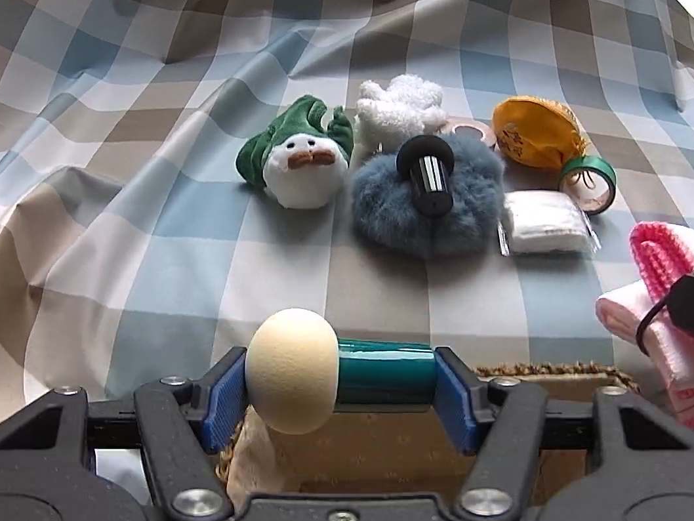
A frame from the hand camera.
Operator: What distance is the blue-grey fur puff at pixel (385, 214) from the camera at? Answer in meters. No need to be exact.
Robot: Close to 0.30m.
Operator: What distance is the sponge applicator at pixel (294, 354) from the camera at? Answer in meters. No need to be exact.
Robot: Close to 0.12m.
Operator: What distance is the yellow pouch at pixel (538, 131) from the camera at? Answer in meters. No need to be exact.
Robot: Close to 0.35m.
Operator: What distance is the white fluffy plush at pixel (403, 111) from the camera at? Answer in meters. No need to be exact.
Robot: Close to 0.36m.
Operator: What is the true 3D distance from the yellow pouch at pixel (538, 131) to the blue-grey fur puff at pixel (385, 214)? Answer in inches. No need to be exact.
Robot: It comes to 6in.
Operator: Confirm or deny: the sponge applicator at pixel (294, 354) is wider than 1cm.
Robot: yes
